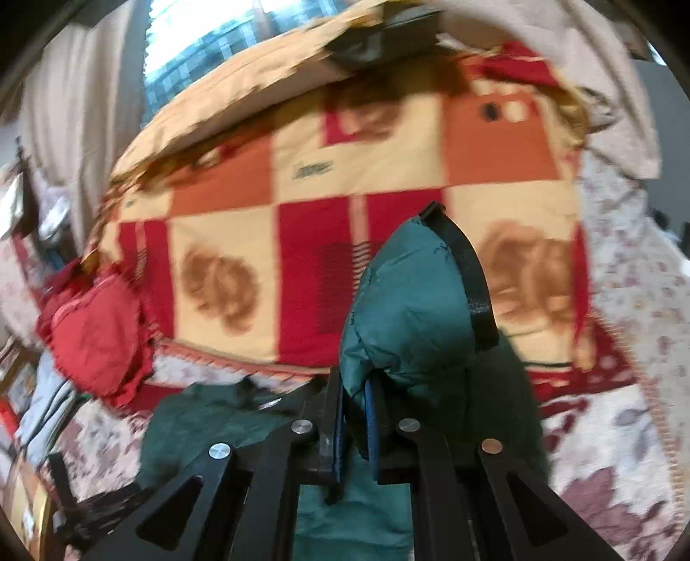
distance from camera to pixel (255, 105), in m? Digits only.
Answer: 0.319
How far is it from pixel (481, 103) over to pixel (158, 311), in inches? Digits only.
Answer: 29.6
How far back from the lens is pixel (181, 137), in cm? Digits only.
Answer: 32.9
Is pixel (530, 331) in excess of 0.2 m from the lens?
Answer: yes
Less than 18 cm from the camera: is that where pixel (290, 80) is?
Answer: no
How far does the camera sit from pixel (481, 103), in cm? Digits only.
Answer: 27.0
